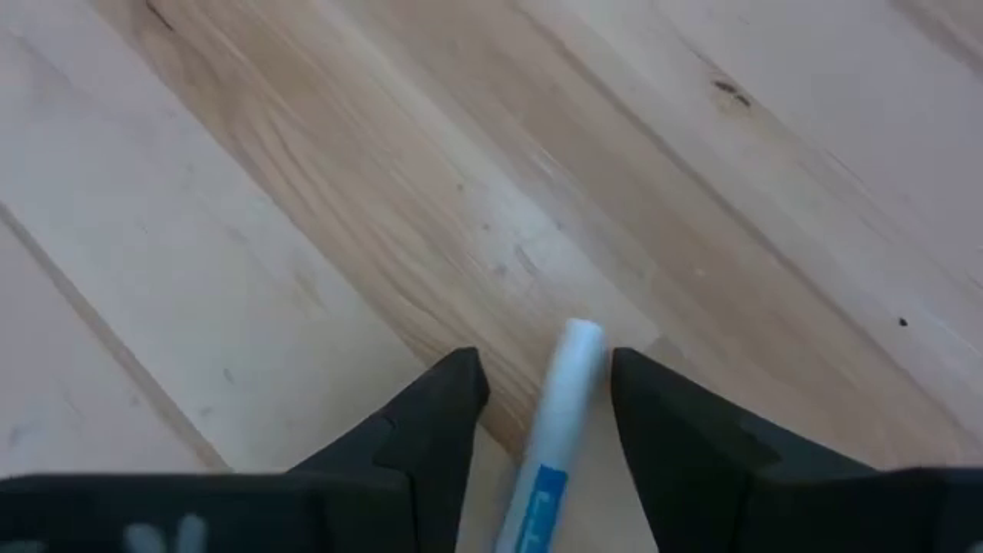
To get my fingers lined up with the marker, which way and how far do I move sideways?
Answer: About 0.002 metres to the right, I think.
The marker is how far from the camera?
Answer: Estimated at 0.094 metres.
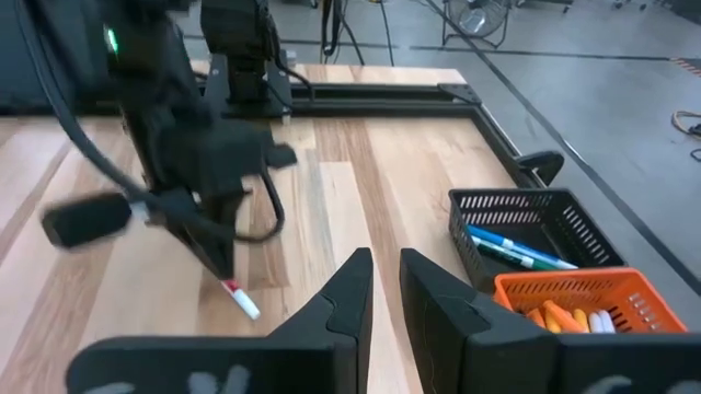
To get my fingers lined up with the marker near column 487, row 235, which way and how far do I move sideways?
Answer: About 0.143 metres to the right, I think.
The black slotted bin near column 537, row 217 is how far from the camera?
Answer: Estimated at 0.432 metres.
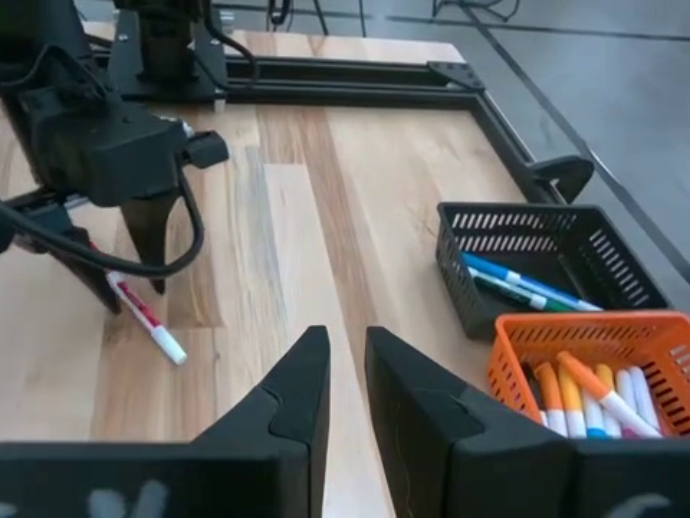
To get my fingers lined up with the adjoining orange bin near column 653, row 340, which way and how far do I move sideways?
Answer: About 0.250 metres to the right, I think.
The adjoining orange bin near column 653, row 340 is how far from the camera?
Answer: Estimated at 0.342 metres.
